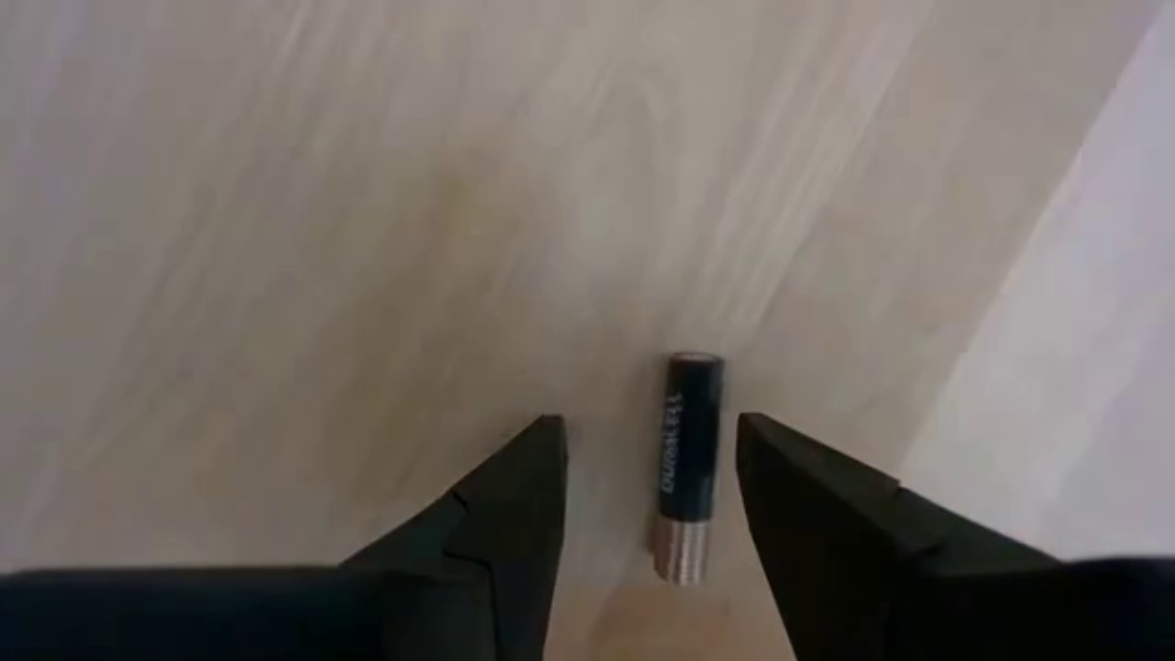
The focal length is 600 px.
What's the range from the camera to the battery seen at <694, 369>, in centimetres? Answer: 9.6 centimetres
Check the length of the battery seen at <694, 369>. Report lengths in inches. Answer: 1.6 inches
